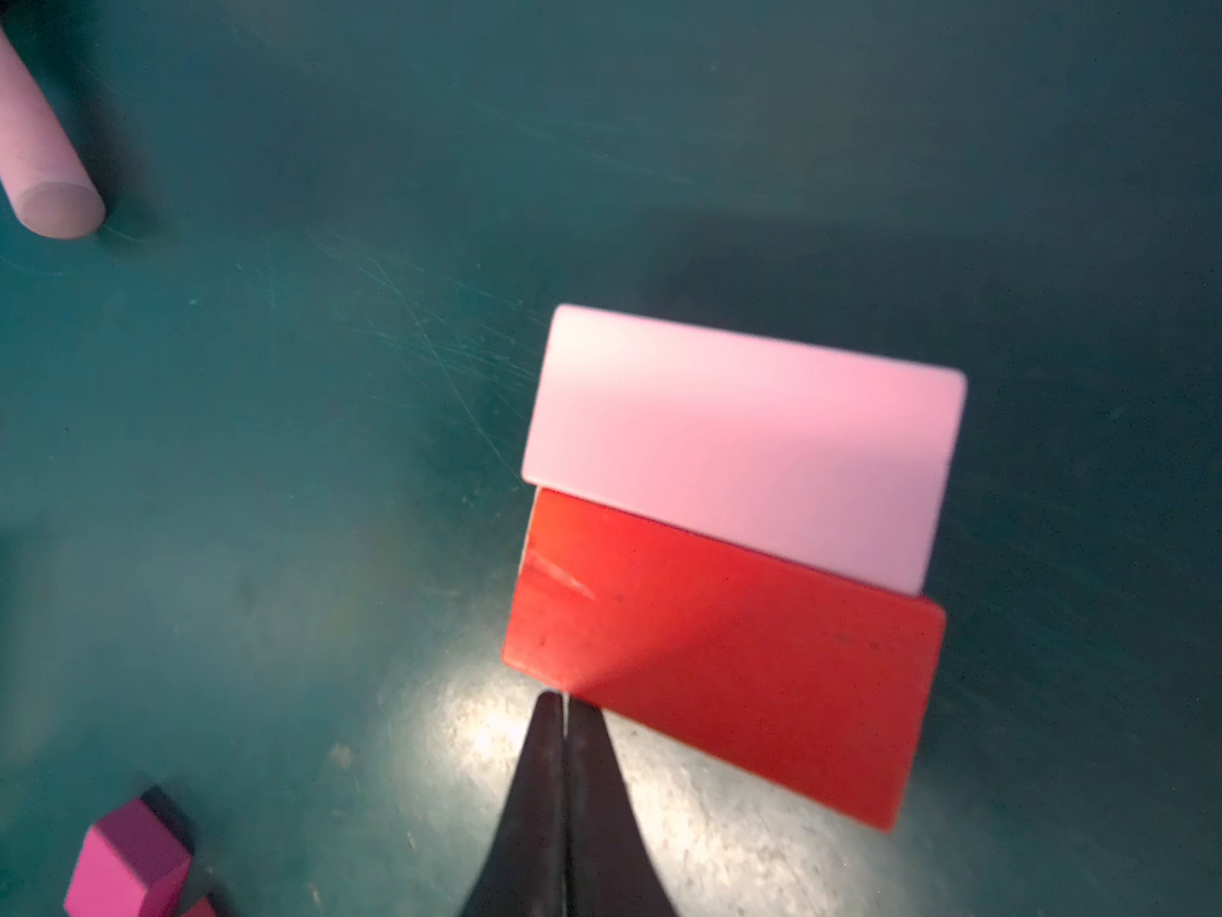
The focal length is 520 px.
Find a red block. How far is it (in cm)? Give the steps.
Position in the image: (754, 654)
Endpoints: (691, 745), (748, 550)
Size in pixels = sqrt((748 - 691)^2 + (745 - 550)^2) = 203 px
Real size ≈ 2.9 cm
Depth = focal length * real size / size in pixels = 520 * 2.9 / 203 = 7.4 cm
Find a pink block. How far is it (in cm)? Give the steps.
Position in the image: (132, 867)
Endpoints: (81, 850), (183, 883)
Size in pixels = sqrt((183 - 81)^2 + (883 - 850)^2) = 107 px
Real size ≈ 3.4 cm
Depth = focal length * real size / size in pixels = 520 * 3.4 / 107 = 16.5 cm
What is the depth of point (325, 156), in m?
0.17
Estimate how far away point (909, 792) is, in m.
0.11
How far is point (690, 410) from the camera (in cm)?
8.0
